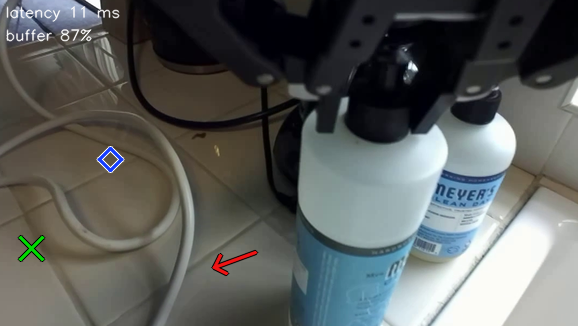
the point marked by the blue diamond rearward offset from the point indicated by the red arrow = 55 mm
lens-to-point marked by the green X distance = 228 mm
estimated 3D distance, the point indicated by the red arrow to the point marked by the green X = 103 mm
